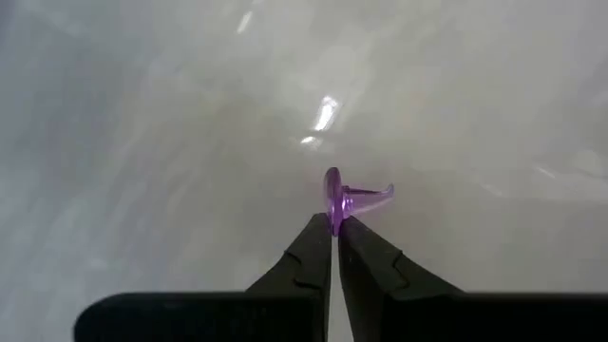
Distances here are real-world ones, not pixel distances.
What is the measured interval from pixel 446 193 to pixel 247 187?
85mm

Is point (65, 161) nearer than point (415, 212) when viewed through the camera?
Yes

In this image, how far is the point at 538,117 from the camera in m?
0.137

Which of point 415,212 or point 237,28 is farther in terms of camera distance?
point 415,212

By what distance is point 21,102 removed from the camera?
10.0 cm

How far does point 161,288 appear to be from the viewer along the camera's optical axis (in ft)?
0.383

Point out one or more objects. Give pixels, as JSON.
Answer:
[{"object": "purple trinket", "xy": [347, 198]}]

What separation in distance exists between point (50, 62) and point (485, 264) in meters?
0.191

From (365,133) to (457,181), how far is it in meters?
0.048

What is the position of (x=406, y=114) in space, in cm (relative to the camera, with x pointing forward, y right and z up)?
(12.6, 4.1, 2.4)

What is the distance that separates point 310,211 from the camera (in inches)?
4.86

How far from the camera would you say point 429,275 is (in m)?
0.065

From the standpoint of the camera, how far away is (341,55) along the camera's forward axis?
117 mm

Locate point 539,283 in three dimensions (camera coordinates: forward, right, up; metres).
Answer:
(0.150, 0.115, -0.054)

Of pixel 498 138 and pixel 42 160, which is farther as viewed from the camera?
pixel 498 138

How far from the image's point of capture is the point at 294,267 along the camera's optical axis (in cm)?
6.8

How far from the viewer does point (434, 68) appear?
125 mm

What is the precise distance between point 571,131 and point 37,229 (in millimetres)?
224
